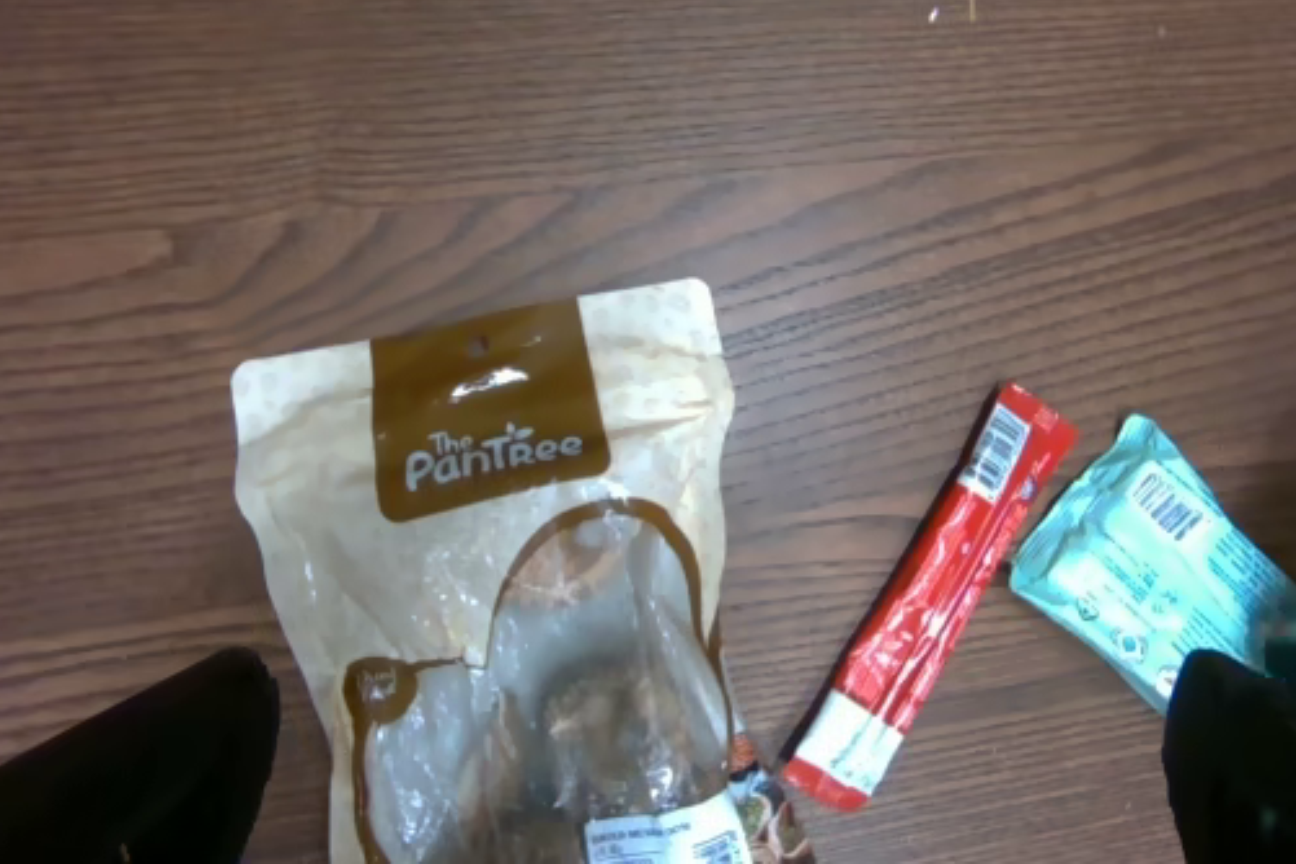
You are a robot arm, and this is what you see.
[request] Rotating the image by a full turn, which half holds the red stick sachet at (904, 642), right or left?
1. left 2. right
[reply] 2.
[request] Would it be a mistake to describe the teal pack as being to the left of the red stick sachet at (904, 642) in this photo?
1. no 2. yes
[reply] 2.
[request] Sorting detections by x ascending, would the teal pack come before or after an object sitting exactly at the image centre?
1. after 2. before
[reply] 1.
